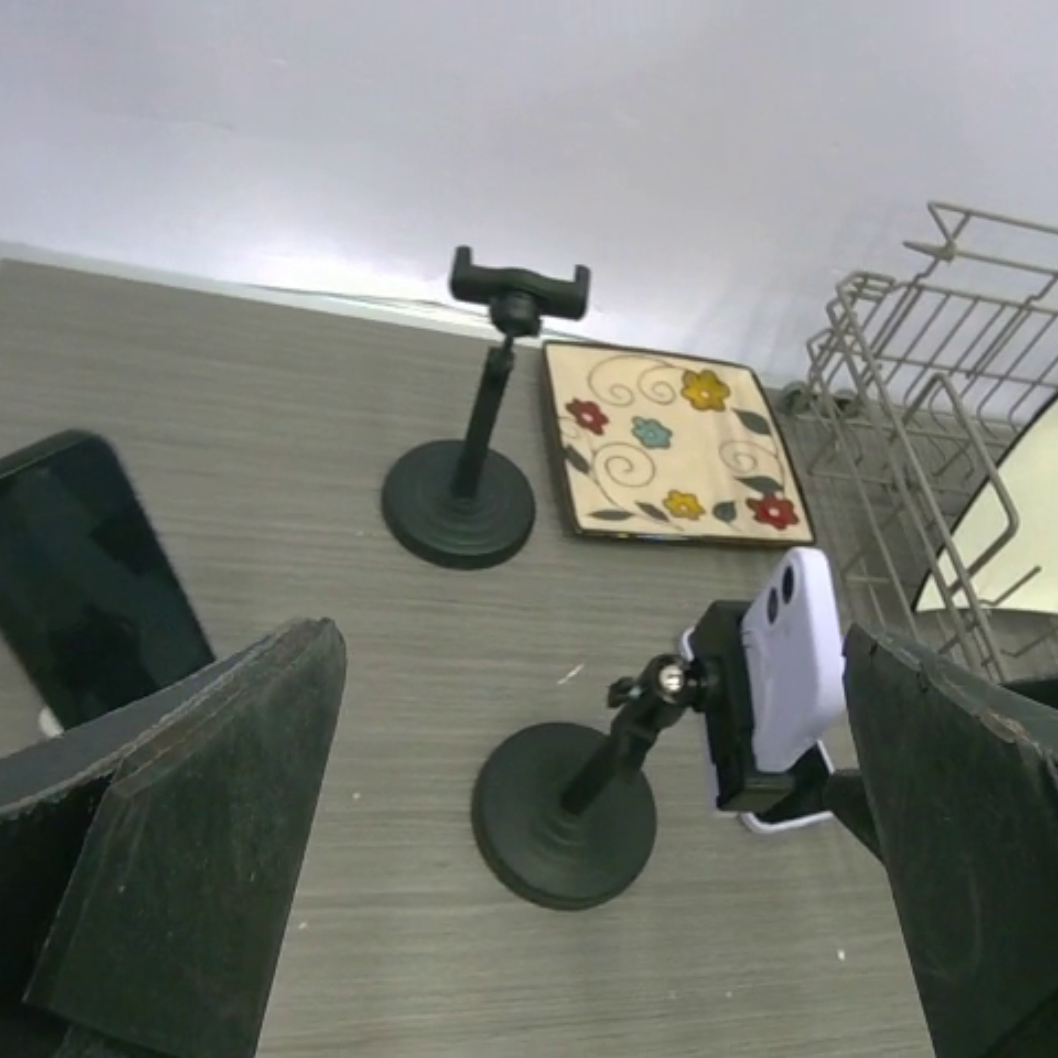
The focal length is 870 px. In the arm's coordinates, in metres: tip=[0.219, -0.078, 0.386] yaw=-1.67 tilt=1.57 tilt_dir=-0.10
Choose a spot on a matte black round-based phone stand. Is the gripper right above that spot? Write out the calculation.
Matte black round-based phone stand: pixel (563, 814)
Spot straight below the gripper: (381, 1033)
Offset right in the picture ≈ 0.085 m
Offset up in the picture ≈ 0.115 m
Picture right, in the arm's axes = (cos(yaw), sin(yaw)) = (cos(-1.67), sin(-1.67)) = (-0.099, -0.995)
Picture up, in the arm's axes = (-sin(yaw), cos(yaw)) = (0.995, -0.099)
Move = offset right × picture right + offset up × picture up = 0.085 × (-0.099, -0.995) + 0.115 × (0.995, -0.099) = (0.106, -0.096) m
Goal = tip + move = (0.219, -0.078) + (0.106, -0.096) = (0.325, -0.174) m
Length of the move = √(0.106² + (-0.096)²) = 0.143 m
Lined up (within 0.02 m)? 0.143 ≥ 0.02, so no
